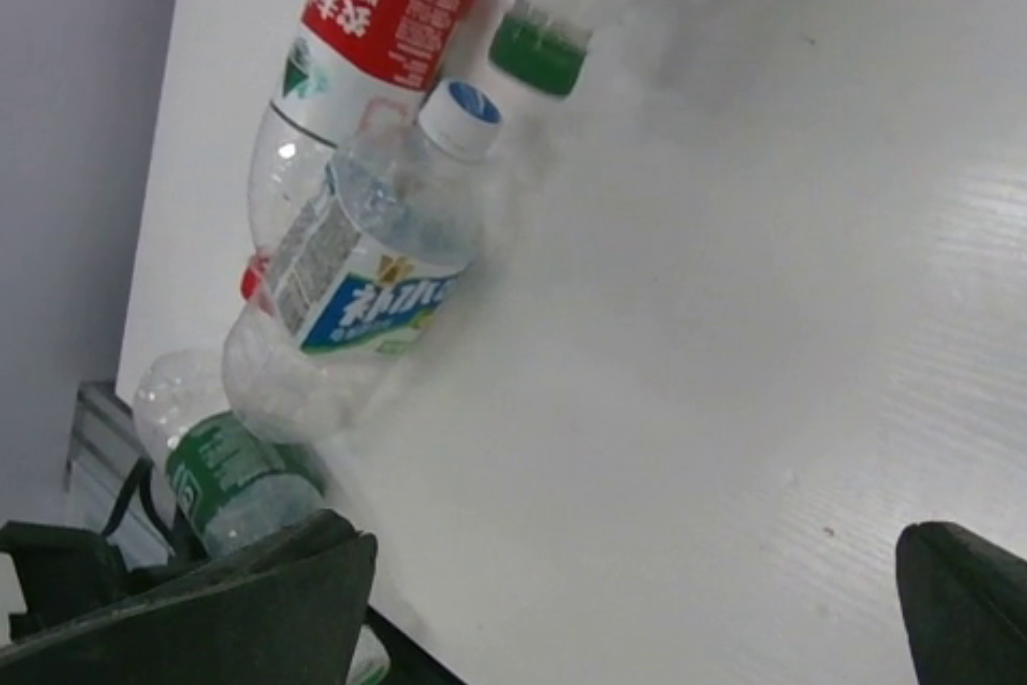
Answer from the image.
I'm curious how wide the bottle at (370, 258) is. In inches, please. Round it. 3
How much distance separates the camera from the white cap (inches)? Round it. 15
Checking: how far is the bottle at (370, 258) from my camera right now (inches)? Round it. 15
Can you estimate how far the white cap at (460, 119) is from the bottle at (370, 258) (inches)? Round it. 3
